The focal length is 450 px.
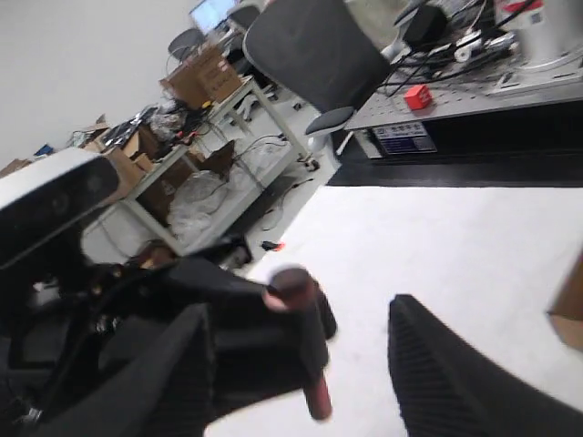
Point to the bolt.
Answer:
(293, 280)

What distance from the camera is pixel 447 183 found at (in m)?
0.68

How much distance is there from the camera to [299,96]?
147.6 cm

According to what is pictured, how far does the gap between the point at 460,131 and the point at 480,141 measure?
0.03 m

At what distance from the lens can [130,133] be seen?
6.710 ft

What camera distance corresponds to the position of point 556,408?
0.07m

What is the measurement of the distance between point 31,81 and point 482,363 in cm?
343.2

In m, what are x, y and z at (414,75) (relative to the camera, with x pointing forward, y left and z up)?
(0.849, -0.225, 0.234)

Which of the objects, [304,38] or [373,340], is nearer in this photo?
[373,340]

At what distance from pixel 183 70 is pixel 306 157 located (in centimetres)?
82.4

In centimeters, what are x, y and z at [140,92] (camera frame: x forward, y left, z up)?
(324.3, 110.9, 77.0)

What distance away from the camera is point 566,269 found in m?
0.44

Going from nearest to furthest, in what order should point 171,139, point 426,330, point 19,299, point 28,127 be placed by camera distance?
1. point 426,330
2. point 19,299
3. point 171,139
4. point 28,127

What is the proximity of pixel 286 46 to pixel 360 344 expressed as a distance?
1.15 meters

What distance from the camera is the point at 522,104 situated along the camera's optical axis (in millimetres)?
606

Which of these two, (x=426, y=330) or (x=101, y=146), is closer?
(x=426, y=330)

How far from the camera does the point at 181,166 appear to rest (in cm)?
229.1

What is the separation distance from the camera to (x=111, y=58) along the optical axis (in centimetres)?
314.4
